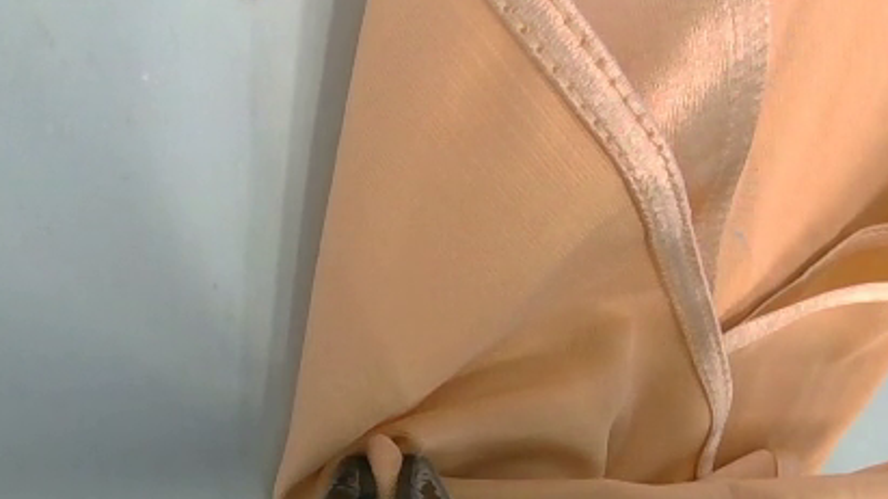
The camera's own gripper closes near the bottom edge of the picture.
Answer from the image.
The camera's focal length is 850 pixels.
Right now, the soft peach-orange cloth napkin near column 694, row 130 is 8.9 centimetres from the gripper tips.
